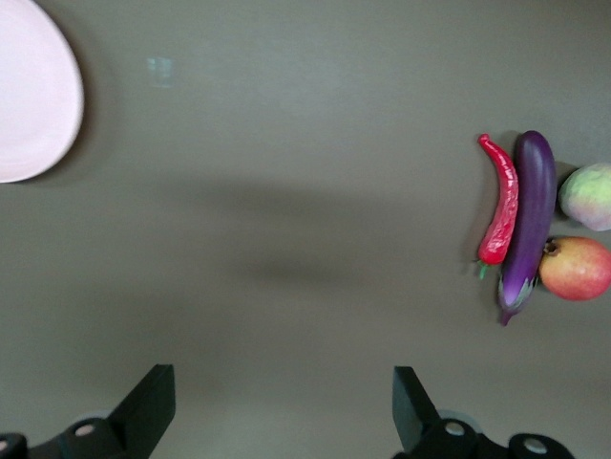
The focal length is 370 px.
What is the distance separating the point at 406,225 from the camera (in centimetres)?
46.2

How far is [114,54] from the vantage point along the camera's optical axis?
15.21 inches

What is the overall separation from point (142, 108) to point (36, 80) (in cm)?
10.6

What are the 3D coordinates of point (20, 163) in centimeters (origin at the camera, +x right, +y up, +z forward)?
(-31.4, 7.6, 39.9)

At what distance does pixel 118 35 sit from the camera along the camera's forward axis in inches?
15.04

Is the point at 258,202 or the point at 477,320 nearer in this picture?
the point at 258,202

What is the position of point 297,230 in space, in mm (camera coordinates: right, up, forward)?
(-14, 3, 453)

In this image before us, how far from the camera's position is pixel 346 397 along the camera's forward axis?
0.523m

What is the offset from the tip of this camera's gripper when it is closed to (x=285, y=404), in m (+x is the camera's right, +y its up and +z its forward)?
(-0.022, -0.179, 0.355)

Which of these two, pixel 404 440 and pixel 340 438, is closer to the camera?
pixel 404 440

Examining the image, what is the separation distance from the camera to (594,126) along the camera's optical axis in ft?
1.459

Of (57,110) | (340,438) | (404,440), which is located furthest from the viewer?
(340,438)

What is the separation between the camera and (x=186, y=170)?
1.392 ft

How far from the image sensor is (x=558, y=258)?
0.446 metres

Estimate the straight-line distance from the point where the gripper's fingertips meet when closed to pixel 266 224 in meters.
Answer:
0.296

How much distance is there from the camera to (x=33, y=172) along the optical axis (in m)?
0.389

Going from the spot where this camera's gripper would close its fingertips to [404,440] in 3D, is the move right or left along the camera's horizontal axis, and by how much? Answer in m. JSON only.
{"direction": "right", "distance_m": 0.045}

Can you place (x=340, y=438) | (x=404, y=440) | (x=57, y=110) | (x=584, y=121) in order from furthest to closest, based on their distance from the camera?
(x=340, y=438) > (x=584, y=121) > (x=57, y=110) > (x=404, y=440)

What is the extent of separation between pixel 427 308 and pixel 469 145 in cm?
21.5

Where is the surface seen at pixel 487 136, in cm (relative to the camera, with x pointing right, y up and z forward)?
(21.1, 11.5, 43.4)

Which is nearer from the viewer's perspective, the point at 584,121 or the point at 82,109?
the point at 82,109

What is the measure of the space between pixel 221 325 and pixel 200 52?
1.064 feet

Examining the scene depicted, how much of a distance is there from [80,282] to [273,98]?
1.055ft

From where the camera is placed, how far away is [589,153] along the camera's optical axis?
1.489 ft

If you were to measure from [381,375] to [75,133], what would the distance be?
0.479m

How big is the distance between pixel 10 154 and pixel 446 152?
49.0 cm

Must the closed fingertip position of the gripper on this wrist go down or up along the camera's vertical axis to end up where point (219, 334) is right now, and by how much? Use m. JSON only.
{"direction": "down", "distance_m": 0.069}
